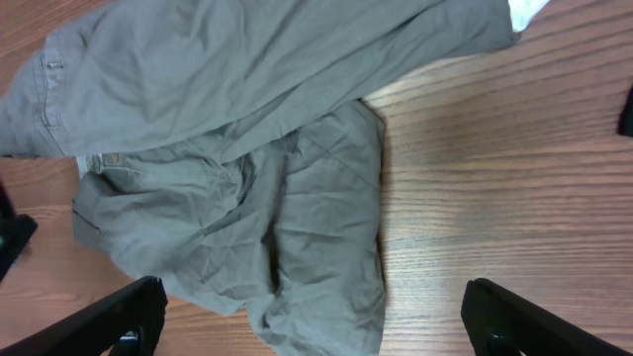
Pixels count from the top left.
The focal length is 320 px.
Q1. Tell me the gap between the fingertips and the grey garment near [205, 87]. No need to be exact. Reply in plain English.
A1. Straight-line range from the fingertips to the grey garment near [205, 87]: 251 millimeters.

